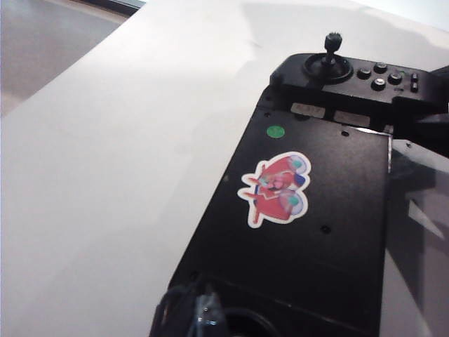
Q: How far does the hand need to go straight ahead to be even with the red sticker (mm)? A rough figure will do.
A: 68 mm
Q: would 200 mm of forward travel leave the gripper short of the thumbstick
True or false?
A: false
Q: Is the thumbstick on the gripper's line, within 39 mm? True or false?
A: false
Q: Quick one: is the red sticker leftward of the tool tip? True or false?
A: false
